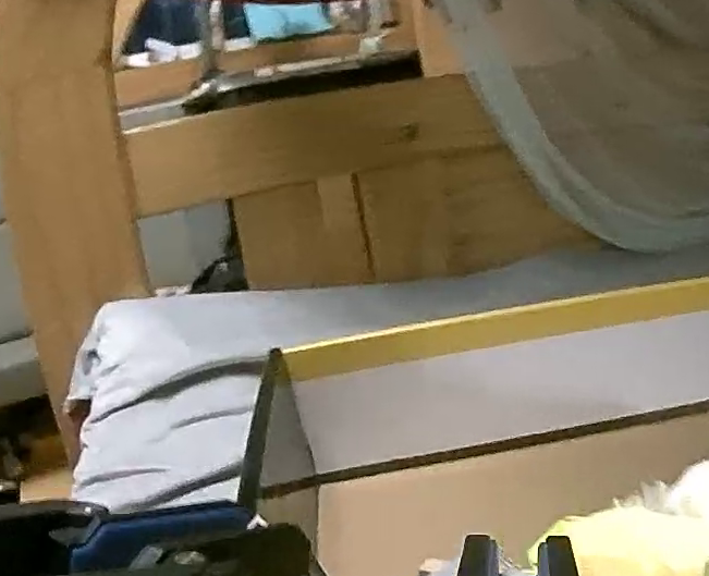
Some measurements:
Measured from the camera, point [626, 33] is 33.9 in away.
Point [652, 250] lies at roughly 34.8 in from the camera.
Point [530, 417] and point [318, 45] sit about 81.2 in from each other.
Point [318, 45] and point [71, 313] differ in depth, and the closer of them is point [71, 313].
